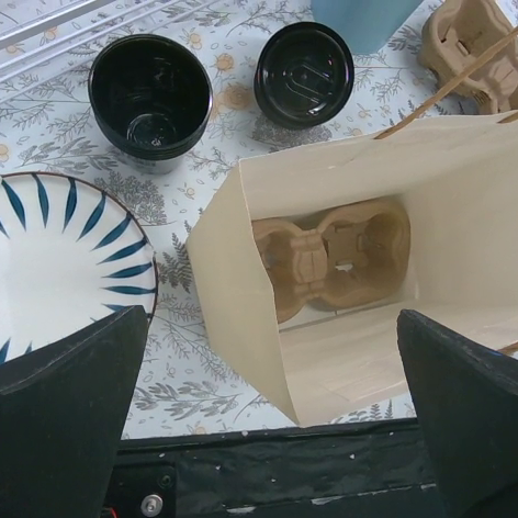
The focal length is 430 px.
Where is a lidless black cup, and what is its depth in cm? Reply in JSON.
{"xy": [149, 90], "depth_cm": 36.8}
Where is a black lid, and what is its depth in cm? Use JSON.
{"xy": [303, 81], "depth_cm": 40.7}
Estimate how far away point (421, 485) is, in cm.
48.6
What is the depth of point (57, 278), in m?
0.392
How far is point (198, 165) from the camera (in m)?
0.441
